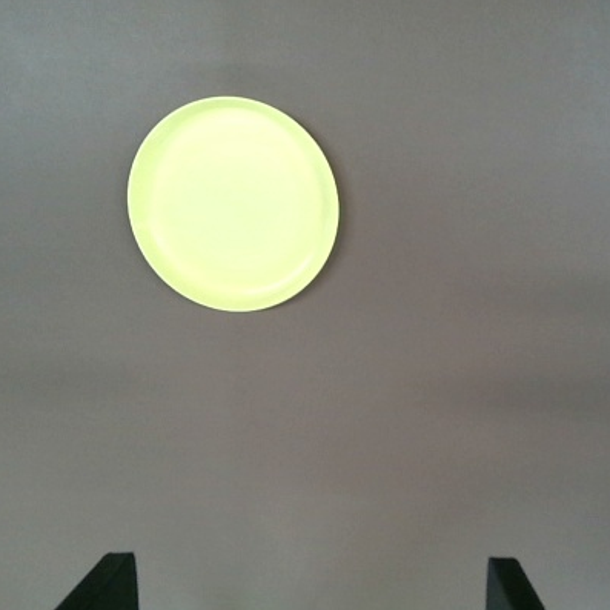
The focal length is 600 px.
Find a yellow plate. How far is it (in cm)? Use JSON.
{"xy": [232, 185], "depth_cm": 53.1}
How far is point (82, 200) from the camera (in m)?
0.54
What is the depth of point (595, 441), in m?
0.62
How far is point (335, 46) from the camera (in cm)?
49.6
